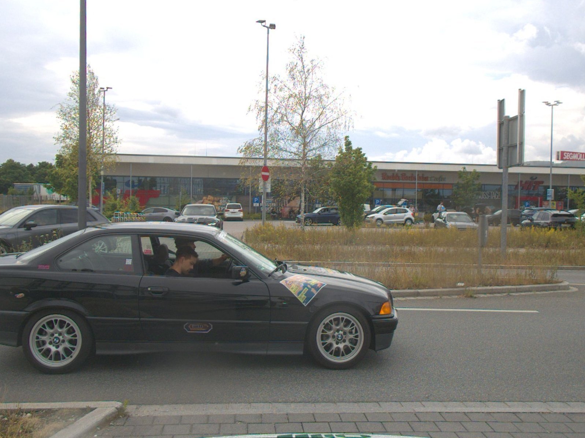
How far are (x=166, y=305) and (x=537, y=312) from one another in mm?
5890

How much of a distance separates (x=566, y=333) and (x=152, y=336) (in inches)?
208

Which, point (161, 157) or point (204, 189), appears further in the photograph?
point (204, 189)

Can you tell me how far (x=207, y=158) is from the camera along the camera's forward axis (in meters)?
64.0

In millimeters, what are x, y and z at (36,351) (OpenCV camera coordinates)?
(-2380, 1173, 5489)

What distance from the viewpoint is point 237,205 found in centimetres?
5774

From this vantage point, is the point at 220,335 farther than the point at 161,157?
No

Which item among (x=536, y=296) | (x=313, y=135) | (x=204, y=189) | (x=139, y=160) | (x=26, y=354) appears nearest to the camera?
(x=26, y=354)

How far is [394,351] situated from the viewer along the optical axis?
6.45 meters

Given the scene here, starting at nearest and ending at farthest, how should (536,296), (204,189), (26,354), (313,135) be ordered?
(26,354) → (536,296) → (313,135) → (204,189)

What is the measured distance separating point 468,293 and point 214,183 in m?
60.0

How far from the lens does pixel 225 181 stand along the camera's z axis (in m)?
69.0

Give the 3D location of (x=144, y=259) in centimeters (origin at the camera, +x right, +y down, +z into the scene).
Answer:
(-155, 40, 620)

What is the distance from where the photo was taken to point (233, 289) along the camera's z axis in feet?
18.4

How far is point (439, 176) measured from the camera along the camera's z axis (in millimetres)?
73036

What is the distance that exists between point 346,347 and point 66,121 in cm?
2137

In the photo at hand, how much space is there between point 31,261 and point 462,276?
7.49 m

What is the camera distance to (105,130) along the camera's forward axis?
24.5 m

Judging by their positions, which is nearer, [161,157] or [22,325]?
[22,325]

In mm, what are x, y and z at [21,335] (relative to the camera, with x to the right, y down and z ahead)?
(-2495, 1024, 5445)

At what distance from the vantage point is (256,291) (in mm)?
5612

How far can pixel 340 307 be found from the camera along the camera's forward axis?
582 cm

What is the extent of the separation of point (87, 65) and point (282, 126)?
49.7ft
